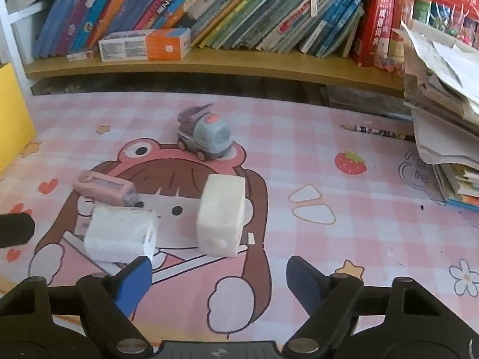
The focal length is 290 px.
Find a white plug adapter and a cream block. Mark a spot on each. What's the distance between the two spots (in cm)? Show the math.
White plug adapter: at (121, 234), depth ≈ 20.9 cm
Cream block: at (221, 215), depth ≈ 20.3 cm
Gap in the image plane ≈ 7.6 cm
Depth gap = 20.9 − 20.3 = 0.6 cm
Total distance = √(gap in the image plane² + depth gap²) = √(7.6² + 0.6²) = 7.6 cm
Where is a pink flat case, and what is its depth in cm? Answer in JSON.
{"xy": [105, 187], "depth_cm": 26.2}
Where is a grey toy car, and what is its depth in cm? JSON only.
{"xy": [205, 136], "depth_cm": 28.7}
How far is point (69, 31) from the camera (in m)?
0.45
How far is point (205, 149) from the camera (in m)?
0.29
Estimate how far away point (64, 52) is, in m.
0.48
